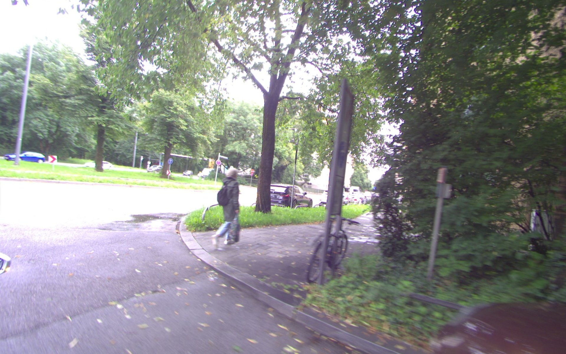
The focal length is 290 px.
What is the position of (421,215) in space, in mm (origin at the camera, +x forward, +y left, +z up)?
(5122, -2412, -524)

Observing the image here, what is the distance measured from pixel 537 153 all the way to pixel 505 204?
3.13 ft

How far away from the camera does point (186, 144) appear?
35.4 metres

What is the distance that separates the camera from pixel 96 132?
3073 cm

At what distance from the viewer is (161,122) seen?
3031 cm

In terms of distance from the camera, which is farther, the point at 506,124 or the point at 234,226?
the point at 234,226

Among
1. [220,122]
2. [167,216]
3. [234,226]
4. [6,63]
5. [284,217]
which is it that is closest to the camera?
[234,226]

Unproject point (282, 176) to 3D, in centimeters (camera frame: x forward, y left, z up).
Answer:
(6015, 36, 163)

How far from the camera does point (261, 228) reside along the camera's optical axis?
8852 millimetres

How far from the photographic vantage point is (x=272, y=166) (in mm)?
10911

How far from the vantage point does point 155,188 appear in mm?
18257

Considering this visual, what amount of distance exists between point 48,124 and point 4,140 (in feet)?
22.2

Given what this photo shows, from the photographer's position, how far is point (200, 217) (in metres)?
8.34

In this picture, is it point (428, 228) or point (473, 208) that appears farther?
point (428, 228)

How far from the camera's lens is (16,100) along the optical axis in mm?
46248

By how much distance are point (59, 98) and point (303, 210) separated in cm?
2668

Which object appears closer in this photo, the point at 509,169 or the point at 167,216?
the point at 509,169

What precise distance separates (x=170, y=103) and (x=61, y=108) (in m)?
9.79

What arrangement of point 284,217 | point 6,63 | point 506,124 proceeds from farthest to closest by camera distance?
point 6,63 → point 284,217 → point 506,124

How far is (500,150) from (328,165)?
15.7 meters

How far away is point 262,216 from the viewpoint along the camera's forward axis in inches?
391

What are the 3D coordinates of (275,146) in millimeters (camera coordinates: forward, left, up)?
(10878, 329, 1387)

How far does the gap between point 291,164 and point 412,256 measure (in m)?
50.2
